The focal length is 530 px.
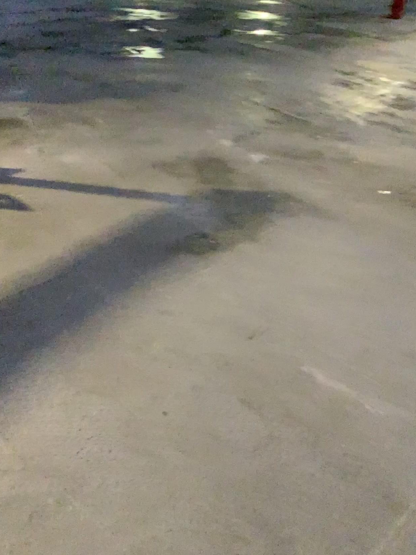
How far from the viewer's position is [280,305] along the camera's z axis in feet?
7.48

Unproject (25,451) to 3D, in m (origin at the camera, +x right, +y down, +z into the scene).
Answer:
(-0.55, 0.53, 1.60)

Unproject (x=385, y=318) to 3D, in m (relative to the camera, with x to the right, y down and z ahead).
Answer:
(0.76, 0.18, 2.25)

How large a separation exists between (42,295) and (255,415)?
1060 millimetres

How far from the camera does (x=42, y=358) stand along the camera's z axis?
6.34 feet

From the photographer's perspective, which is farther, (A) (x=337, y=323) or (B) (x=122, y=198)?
(B) (x=122, y=198)

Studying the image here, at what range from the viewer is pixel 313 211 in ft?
10.3

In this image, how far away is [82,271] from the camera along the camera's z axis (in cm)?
242

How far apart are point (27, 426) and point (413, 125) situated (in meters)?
4.15

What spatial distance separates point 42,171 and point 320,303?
1.99 m

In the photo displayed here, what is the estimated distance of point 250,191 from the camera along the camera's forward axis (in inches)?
130

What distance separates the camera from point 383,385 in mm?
1897

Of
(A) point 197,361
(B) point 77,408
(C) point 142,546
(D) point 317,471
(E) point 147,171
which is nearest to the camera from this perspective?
(C) point 142,546

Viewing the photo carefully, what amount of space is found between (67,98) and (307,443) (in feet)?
13.2

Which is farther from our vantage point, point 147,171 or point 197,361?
point 147,171

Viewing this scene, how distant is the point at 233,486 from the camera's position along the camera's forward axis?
5.02ft

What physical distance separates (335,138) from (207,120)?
105 centimetres

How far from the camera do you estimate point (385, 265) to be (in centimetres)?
264

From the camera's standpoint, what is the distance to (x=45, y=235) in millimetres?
2660

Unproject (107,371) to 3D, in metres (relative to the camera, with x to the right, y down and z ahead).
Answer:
(-0.36, 0.34, 1.89)

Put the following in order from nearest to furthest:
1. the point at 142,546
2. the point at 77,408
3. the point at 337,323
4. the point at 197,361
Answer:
1. the point at 142,546
2. the point at 77,408
3. the point at 197,361
4. the point at 337,323

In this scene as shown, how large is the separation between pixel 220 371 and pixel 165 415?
286 mm

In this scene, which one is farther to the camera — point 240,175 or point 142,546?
point 240,175
